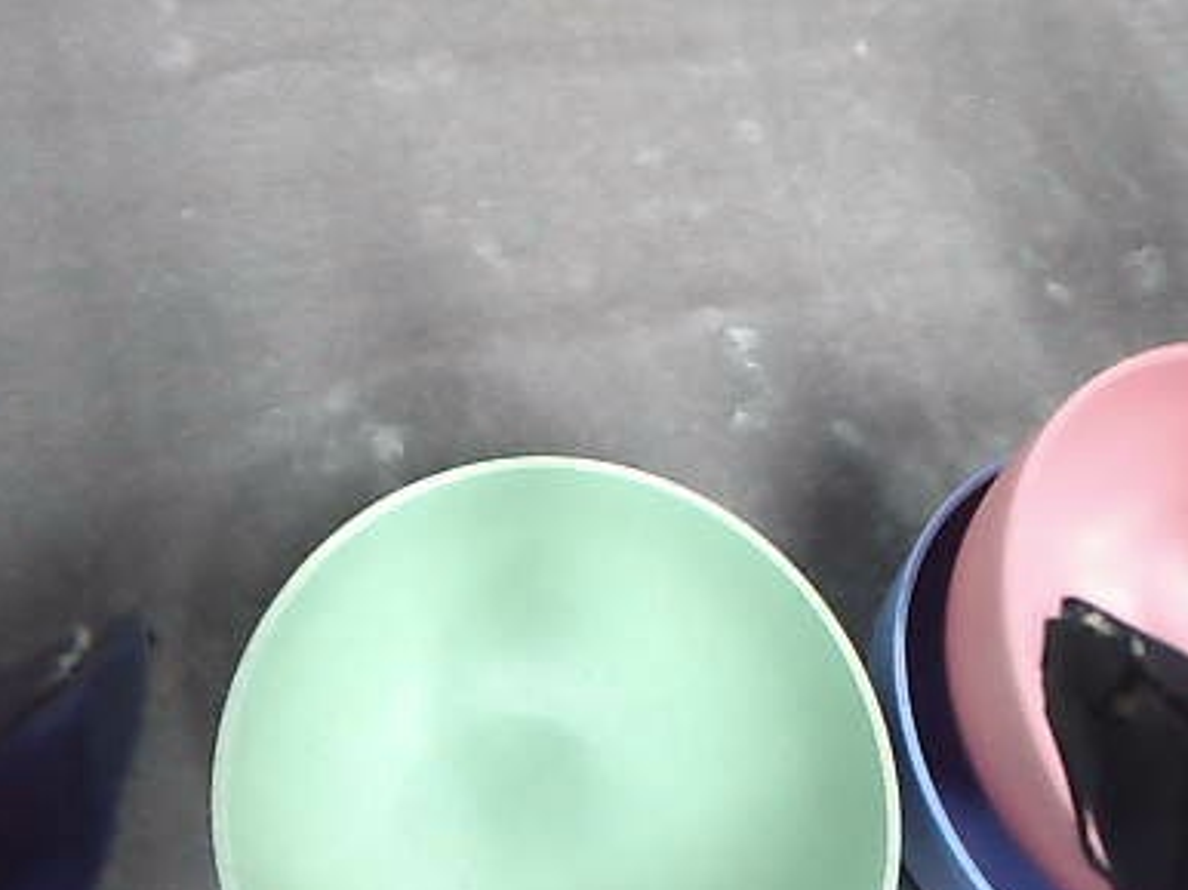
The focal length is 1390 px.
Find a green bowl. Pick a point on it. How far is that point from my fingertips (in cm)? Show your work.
Where the fingertips would meet: pixel (598, 651), depth ≈ 13.3 cm
Green bowl: pixel (558, 783), depth ≈ 36.9 cm
Ahead = object depth - fingertip depth = 36.9 - 13.3 = 23.6 cm
Right of the fingertips ≈ -1.1 cm
Down from the fingertips ≈ 8.3 cm
Straight-line distance = √(ahead² + right² + down²) = √(23.6² + (-1.1)² + 8.3²) = 25.0 cm
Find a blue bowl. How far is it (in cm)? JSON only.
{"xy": [967, 866], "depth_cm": 31.7}
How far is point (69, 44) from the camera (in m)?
0.459
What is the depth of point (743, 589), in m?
0.345
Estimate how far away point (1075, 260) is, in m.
0.518
